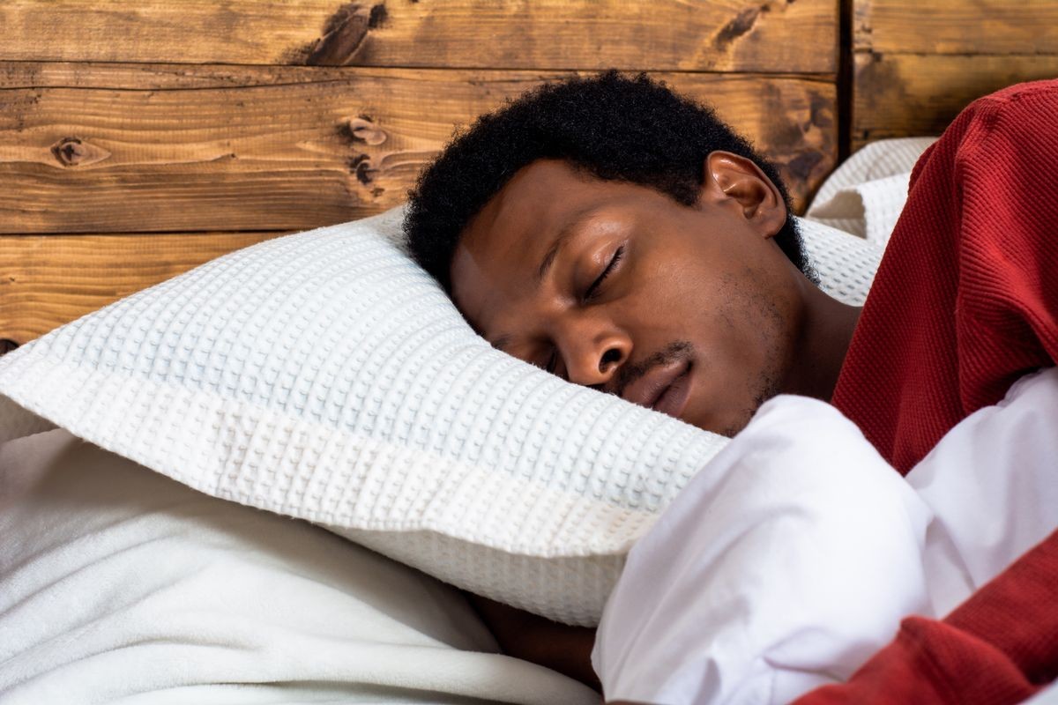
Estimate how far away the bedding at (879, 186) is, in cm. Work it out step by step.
Edges: (933, 137), (880, 248)
Physical span ≈ 7.4 cm
Span in pixels = √((933 - 880)² + (248 - 137)²) = 123 px
Focal length ≈ 2550 px
Depth = focal length × physical span / span in pixels = 2550 × 7.4 / 123 = 153.4 cm
